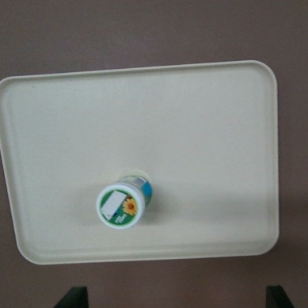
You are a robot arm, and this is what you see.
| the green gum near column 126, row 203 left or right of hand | left |
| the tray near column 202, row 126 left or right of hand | right |
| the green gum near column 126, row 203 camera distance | 354 mm |
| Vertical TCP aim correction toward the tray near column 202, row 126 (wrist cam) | up |
